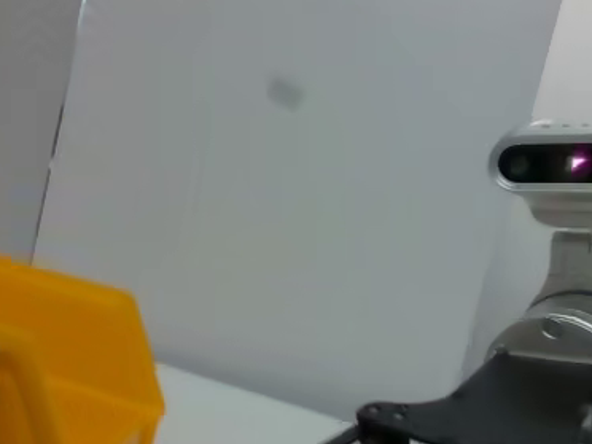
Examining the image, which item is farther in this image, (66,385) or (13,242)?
(13,242)

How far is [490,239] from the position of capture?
83.6 centimetres

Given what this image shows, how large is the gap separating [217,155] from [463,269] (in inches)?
9.23

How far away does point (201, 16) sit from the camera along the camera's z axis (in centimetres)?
85.5

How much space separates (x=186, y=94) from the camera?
0.86 metres

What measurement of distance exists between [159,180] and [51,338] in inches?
13.74

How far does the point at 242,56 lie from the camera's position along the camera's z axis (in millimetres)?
852

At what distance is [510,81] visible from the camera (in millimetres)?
826

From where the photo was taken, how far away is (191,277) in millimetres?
870

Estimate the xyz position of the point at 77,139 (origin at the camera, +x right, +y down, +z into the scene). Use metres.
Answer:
(-0.200, -0.076, 0.876)

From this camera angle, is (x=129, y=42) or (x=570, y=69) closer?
(x=129, y=42)

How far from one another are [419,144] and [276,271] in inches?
6.48

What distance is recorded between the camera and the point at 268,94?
0.85 metres

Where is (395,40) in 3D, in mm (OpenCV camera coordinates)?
(83, -152, 833)

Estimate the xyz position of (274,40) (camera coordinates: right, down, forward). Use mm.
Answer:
(-19, -157, 847)

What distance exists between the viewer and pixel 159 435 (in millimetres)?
668

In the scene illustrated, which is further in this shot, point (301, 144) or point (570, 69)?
point (570, 69)

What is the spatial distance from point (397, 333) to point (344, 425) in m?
0.10

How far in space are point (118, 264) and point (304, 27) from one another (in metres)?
0.27

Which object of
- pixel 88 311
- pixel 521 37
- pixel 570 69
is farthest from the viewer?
pixel 570 69

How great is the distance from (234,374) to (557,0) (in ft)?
1.37

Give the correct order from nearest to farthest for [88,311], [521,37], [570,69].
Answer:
[88,311]
[521,37]
[570,69]

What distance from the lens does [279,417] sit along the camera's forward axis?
2.549 feet
